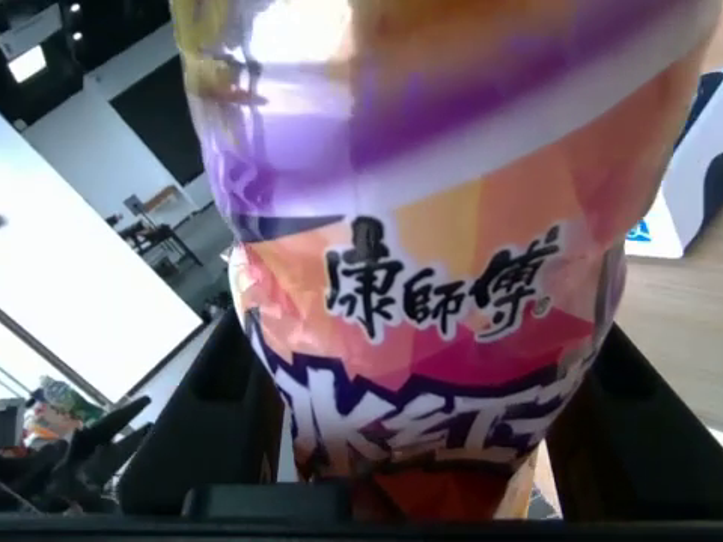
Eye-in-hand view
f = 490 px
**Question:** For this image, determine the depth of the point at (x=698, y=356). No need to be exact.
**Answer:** 25 cm

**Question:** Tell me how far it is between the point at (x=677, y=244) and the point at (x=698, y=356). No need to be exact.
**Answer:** 7 cm

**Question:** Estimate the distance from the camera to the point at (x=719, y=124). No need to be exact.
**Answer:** 30 cm

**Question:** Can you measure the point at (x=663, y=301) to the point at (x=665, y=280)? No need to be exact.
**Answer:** 2 cm

